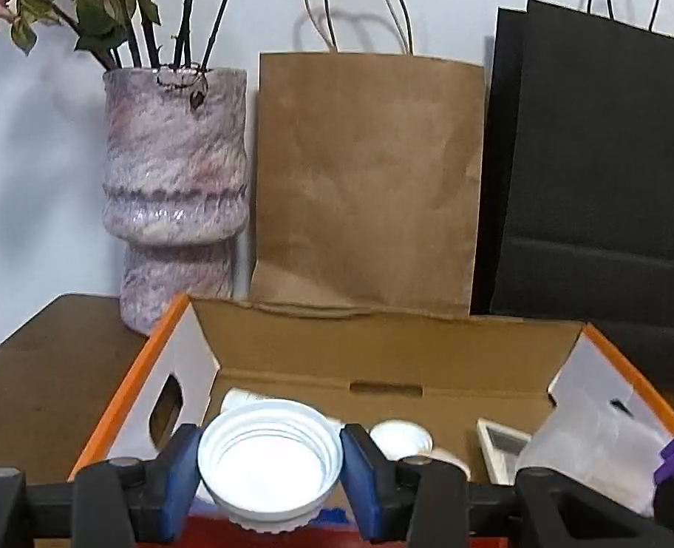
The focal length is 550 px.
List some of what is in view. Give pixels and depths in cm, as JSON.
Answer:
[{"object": "cardboard box", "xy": [439, 360], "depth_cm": 43.3}, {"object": "white cap", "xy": [270, 465], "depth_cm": 13.9}]

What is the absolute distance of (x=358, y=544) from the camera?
20.2 cm

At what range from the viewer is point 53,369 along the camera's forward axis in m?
0.413

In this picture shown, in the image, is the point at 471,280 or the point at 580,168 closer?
the point at 580,168

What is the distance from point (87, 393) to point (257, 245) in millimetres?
213

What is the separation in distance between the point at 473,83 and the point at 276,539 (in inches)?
16.04

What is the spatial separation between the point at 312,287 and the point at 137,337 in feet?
0.556

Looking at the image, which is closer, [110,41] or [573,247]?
[110,41]

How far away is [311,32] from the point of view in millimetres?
504

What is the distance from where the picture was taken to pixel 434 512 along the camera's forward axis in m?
0.085

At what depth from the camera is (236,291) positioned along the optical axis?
1.851 ft

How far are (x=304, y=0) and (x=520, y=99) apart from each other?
9.00 inches

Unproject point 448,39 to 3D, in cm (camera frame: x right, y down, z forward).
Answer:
(11.3, -22.9, 50.1)

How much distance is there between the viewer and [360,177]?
48.2 cm

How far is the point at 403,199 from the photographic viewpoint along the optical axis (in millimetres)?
480

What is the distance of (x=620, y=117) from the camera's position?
41.4 centimetres

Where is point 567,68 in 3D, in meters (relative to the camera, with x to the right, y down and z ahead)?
(0.193, -0.169, 0.407)

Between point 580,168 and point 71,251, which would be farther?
point 71,251
